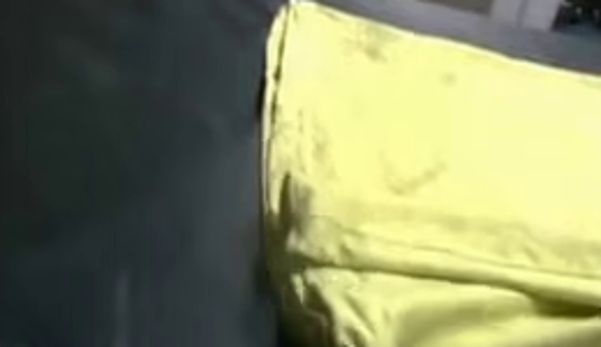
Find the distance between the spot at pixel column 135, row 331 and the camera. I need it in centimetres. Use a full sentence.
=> The spot at pixel column 135, row 331 sits 23.3 cm from the camera.
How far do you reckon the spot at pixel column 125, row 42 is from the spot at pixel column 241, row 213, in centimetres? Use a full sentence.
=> Measured point to point, the spot at pixel column 125, row 42 and the spot at pixel column 241, row 213 are 15.3 cm apart.
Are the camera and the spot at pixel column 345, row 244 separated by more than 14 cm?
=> Yes
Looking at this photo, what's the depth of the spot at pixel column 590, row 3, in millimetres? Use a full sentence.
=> The spot at pixel column 590, row 3 appears at a camera distance of 3664 mm.
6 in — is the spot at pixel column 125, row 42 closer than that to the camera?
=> No
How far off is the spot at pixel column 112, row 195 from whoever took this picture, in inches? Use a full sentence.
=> The camera sees the spot at pixel column 112, row 195 at a depth of 11.4 in.
